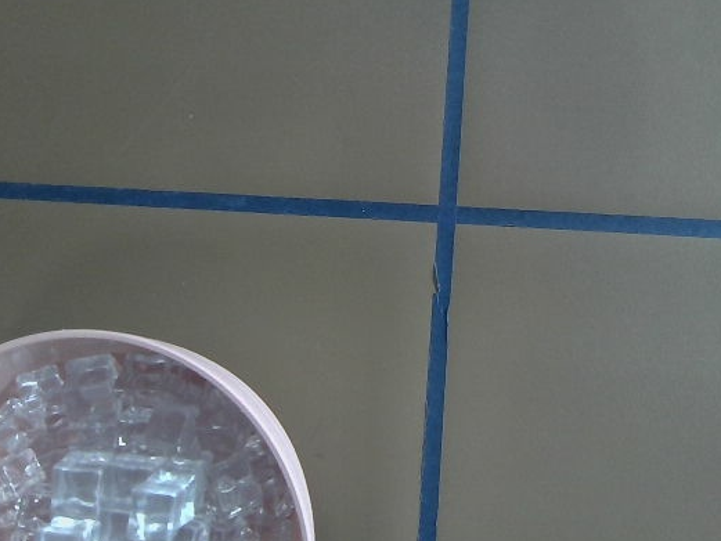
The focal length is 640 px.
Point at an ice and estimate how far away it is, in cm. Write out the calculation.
Position in the image: (67, 538)
Endpoints: (36, 537), (97, 537)
Span in pixels = 97 - 36 = 61 px
True span ≈ 3.0 cm
Depth = focal length · true span / span in pixels = 640 · 3.0 / 61 = 31.5 cm
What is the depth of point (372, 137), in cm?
36.9
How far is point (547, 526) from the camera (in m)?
0.351
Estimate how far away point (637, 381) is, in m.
0.354
